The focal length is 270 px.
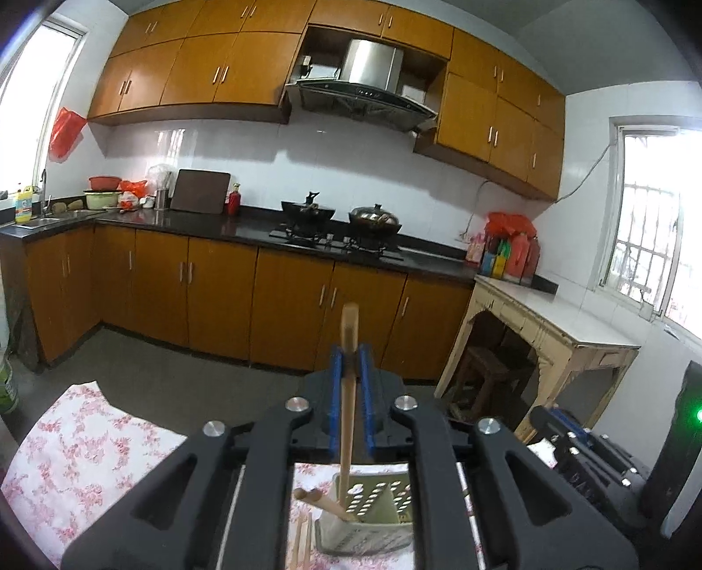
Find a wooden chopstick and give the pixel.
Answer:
(348, 395)

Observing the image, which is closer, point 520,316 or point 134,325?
point 520,316

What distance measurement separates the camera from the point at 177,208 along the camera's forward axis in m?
1.52

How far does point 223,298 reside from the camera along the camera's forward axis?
4.172 feet

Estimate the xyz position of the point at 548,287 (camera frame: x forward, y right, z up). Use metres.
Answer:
(1.557, 1.427, -0.012)

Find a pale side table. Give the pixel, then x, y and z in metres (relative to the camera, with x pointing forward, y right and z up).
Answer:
(557, 325), at (0.749, 0.745, -0.140)

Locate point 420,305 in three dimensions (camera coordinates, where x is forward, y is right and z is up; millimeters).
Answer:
(1409, 377, -102)

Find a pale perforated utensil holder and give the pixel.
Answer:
(373, 518)

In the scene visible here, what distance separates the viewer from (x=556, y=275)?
4.944 ft

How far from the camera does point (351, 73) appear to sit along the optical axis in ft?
3.94

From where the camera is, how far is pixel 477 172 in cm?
168.6

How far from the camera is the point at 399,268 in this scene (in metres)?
1.33

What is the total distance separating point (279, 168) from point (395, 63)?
1.02 meters

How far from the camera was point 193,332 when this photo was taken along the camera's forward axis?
131.6cm

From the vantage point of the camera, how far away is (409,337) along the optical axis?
4.815 feet

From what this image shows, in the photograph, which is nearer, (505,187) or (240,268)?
(240,268)

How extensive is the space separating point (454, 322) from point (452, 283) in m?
0.25

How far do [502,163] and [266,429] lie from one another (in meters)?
1.85

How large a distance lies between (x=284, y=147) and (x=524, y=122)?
1669 mm
